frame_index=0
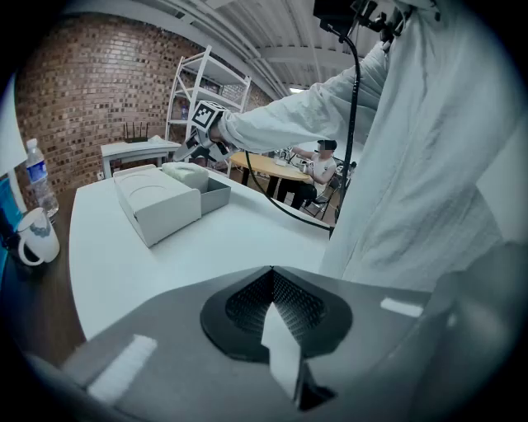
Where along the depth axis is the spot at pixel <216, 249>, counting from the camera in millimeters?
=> about 241 mm
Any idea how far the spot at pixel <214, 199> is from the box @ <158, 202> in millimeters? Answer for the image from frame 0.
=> about 151 mm
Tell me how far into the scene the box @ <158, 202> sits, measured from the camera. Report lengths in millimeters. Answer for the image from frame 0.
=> about 190 mm
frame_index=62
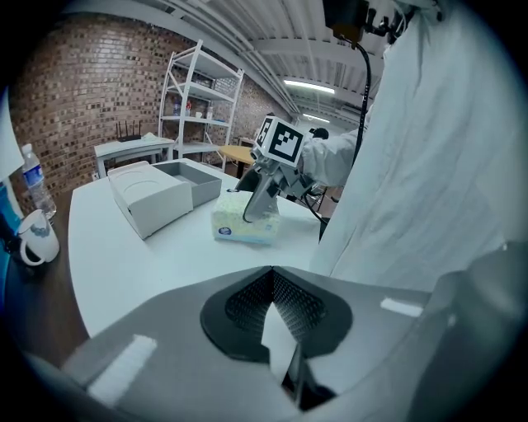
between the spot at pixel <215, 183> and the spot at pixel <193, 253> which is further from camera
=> the spot at pixel <215, 183>
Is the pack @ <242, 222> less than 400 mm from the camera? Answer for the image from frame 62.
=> yes
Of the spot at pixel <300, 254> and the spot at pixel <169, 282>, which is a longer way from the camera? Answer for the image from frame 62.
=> the spot at pixel <300, 254>
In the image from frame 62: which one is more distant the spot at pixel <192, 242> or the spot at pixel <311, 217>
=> the spot at pixel <311, 217>
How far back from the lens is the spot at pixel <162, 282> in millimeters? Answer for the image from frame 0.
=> about 150 mm
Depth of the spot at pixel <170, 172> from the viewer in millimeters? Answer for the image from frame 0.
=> about 306 mm
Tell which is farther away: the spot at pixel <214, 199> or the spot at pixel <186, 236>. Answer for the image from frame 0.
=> the spot at pixel <214, 199>
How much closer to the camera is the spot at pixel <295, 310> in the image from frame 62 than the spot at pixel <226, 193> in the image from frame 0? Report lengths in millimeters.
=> 285 mm
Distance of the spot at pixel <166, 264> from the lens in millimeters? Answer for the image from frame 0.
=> about 177 mm
